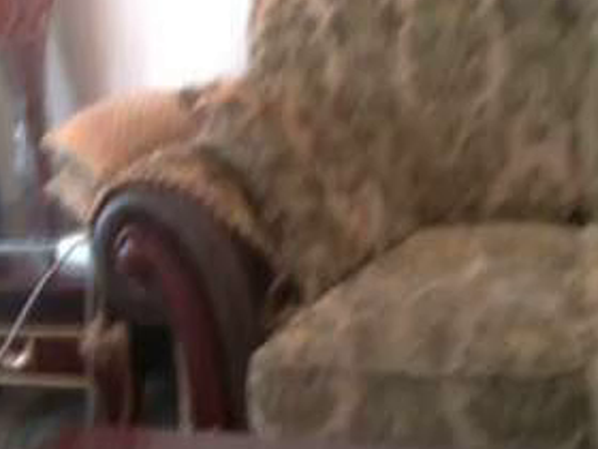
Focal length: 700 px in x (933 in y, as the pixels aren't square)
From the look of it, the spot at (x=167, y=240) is 1.27 metres from the camera.
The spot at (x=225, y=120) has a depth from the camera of 1.39 metres.
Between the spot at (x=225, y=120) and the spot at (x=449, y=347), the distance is 0.56 metres.
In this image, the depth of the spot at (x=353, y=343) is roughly 1.18 metres.
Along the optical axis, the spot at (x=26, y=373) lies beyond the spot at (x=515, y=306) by 0.37 metres.
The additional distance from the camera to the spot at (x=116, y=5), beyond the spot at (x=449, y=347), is 1.12 metres.
